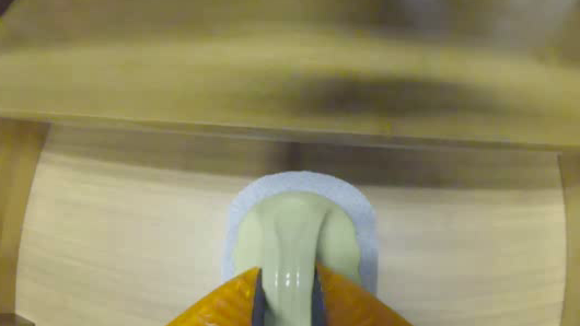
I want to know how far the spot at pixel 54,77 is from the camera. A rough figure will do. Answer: Around 18 cm.
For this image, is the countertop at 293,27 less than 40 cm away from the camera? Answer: Yes
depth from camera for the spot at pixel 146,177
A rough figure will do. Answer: It's roughly 26 cm from the lens.
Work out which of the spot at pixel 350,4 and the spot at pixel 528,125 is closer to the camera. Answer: The closer one is the spot at pixel 528,125.
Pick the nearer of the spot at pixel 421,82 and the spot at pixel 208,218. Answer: Closer: the spot at pixel 421,82
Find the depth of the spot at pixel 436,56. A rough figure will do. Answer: Roughly 17 cm.
